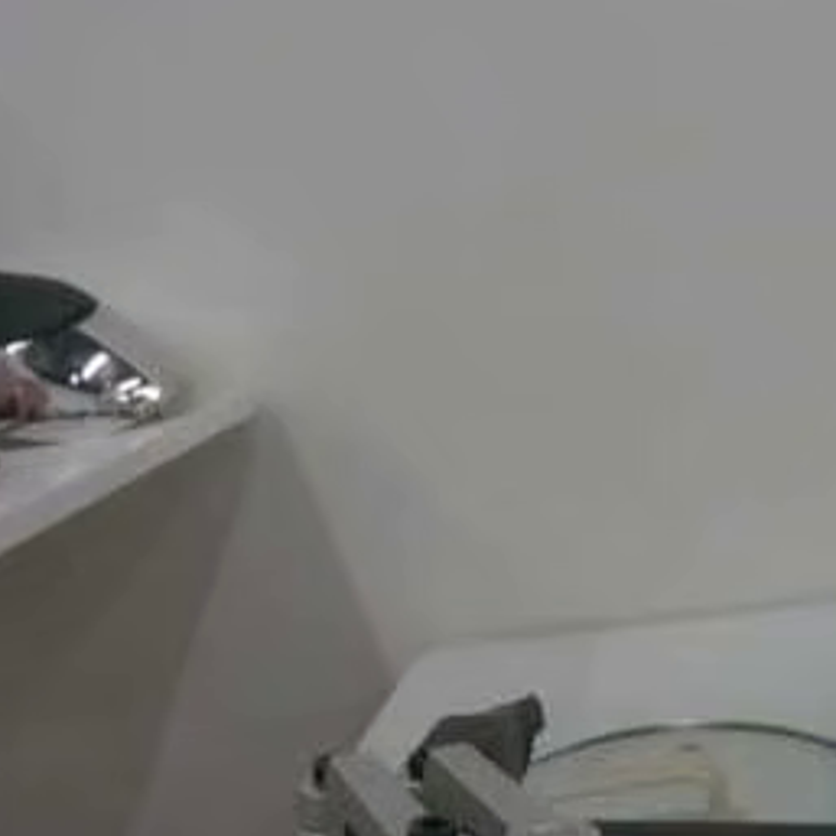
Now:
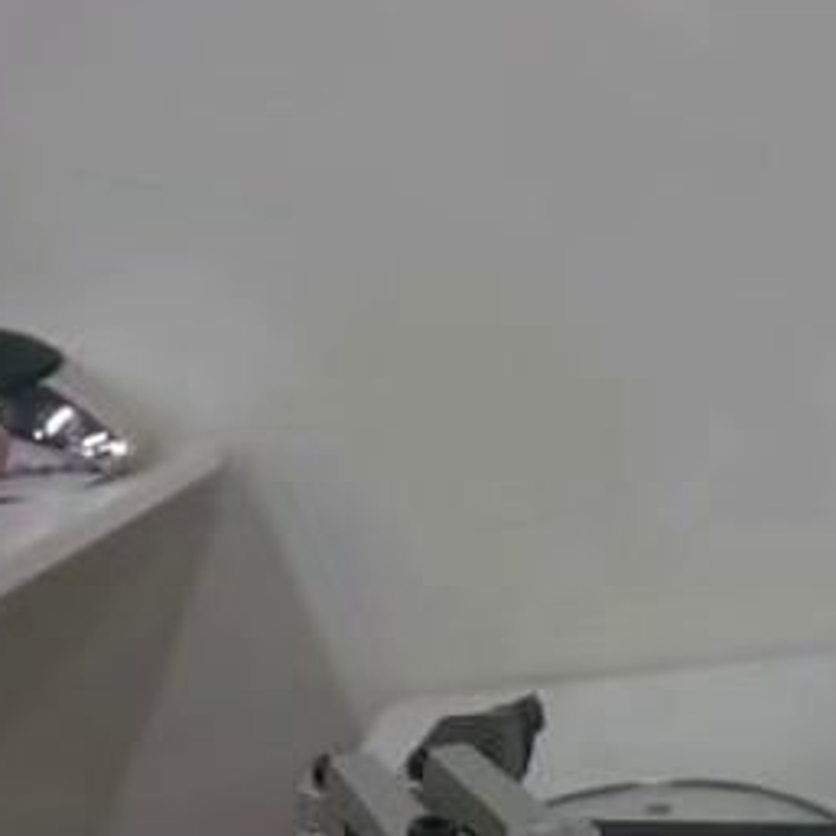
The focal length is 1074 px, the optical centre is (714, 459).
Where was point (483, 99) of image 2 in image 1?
[511, 39]
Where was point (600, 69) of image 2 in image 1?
[629, 7]
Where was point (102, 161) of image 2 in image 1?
[132, 105]
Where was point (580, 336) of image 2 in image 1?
[610, 281]
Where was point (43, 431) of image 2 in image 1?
[79, 376]
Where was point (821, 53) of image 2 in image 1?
out of view
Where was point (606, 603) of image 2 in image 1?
[636, 550]
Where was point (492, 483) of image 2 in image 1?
[522, 429]
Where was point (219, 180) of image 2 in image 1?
[248, 124]
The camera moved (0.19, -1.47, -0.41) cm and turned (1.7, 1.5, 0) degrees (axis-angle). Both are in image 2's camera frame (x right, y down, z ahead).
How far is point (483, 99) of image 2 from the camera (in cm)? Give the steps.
In image 1: (511, 39)
Lens distortion: small
With the camera's turn undone = (511, 39) rotated by (-1.7, -1.5, 0) degrees = (484, 73)
Shift in y = 73 − 99 = -26 px
Pixels from centre = 73 − 459 = -386 px
Depth = (focal length × move down − pixels from centre × move ahead) / shift = (1074 × (-1.47) − (-386) × (-0.41)) / (-26) = (-1578.78 − 158.26) / (-26) = -1737.04 / (-26) = 66.8 cm
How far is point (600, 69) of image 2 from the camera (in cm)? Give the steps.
In image 1: (629, 7)
Lens distortion: small
With the camera's turn undone = (629, 7) rotated by (-1.7, -1.5, 0) degrees = (602, 43)
Shift in y = 43 − 69 = -26 px
Pixels from centre = 43 − 459 = -416 px
Depth = (focal length × move down − pixels from centre × move ahead) / shift = (1074 × (-1.47) − (-416) × (-0.41)) / (-26) = (-1578.78 − 170.56) / (-26) = -1749.34 / (-26) = 67.3 cm
